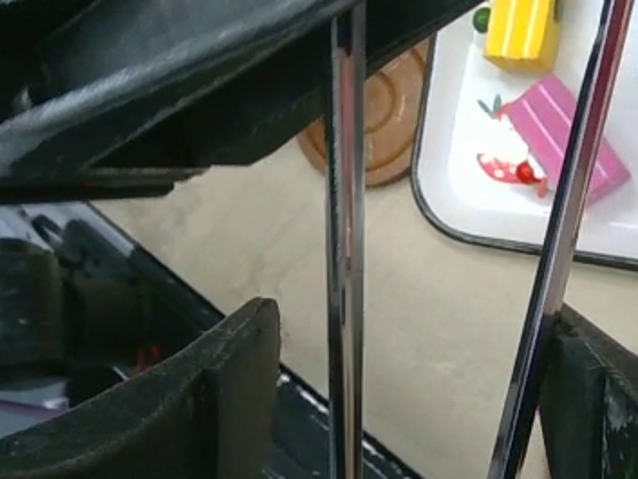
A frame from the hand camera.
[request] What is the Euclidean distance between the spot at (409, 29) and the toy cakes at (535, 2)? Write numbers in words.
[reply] Two hundred seventy-four millimetres.
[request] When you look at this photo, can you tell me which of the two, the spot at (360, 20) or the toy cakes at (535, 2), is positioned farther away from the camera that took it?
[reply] The toy cakes at (535, 2).
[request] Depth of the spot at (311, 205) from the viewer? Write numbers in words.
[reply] Four hundred seventy-seven millimetres.
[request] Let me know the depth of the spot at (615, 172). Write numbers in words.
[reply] Three hundred thirty-nine millimetres.
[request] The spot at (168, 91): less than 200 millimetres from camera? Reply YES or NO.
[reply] YES.
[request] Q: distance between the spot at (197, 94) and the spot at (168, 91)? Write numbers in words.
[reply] Six millimetres.
